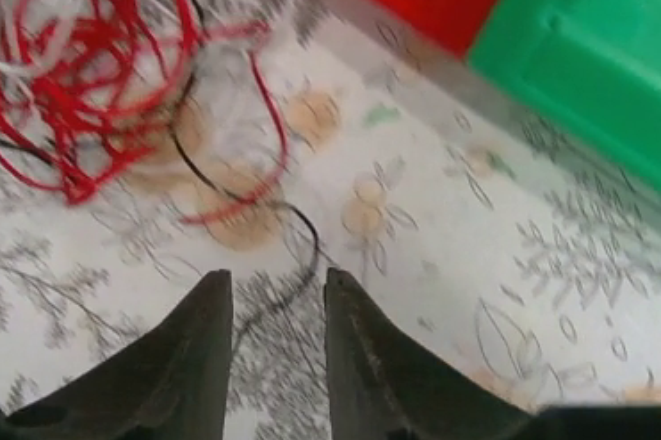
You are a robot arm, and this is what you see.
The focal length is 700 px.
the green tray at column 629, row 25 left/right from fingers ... Right by 106 millimeters
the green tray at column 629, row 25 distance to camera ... 211 millimeters
